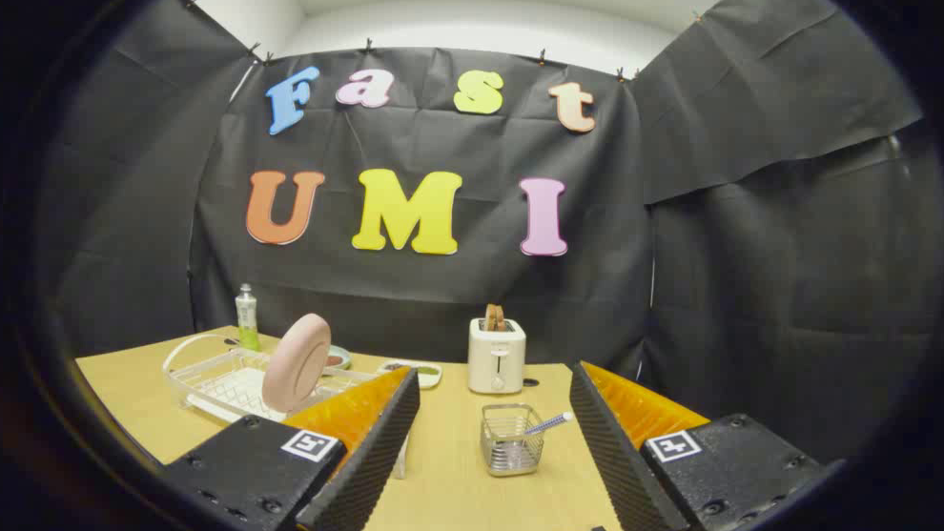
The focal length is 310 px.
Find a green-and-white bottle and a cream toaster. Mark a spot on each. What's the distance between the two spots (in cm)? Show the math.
Green-and-white bottle: at (247, 316), depth ≈ 57.4 cm
Cream toaster: at (496, 357), depth ≈ 59.8 cm
Gap in the image plane ≈ 65.2 cm
Depth gap = 59.8 - 57.4 = 2.4 cm
Straight-line distance = √(gap in the image plane² + depth gap²) = √(65.2² + 2.4²) = 65.2 cm
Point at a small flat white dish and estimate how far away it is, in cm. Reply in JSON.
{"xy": [432, 379], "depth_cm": 62.3}
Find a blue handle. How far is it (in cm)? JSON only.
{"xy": [548, 423], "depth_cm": 29.6}
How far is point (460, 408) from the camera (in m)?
0.491
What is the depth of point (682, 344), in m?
0.777
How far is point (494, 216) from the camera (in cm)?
94.5
